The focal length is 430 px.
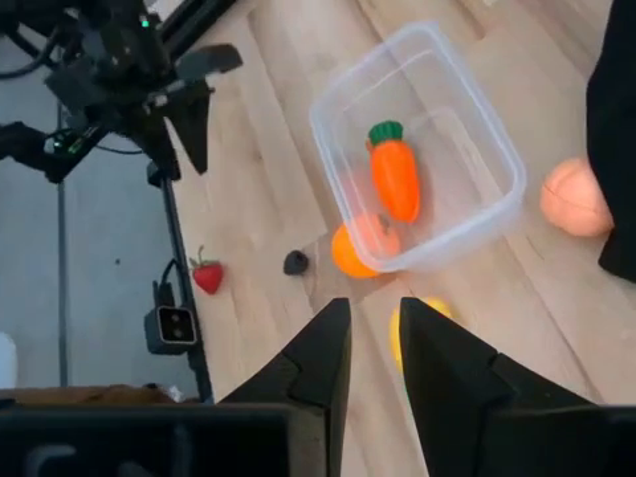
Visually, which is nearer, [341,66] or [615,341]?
[615,341]

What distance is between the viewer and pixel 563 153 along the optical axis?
316 mm

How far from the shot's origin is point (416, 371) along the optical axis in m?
0.092

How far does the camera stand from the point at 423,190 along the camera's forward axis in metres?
0.378

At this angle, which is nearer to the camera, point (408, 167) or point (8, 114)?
point (408, 167)

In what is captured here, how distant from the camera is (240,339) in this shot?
457 mm

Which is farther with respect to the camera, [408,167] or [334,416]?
[408,167]

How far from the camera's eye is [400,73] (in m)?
0.359

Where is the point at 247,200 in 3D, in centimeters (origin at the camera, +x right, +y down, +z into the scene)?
(-8.3, -4.4, 51.0)

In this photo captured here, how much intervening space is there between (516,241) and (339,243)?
0.140 metres

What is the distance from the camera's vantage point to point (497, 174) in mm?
342

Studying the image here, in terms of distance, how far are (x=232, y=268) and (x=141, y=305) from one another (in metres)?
1.718

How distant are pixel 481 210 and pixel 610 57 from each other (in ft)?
0.438

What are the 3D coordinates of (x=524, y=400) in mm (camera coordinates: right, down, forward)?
(28, 22, 57)

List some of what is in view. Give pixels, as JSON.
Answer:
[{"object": "tupperware", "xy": [476, 133]}]

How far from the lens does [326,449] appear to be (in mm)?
61

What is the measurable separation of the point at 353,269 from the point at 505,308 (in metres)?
0.123

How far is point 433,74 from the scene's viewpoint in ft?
1.201
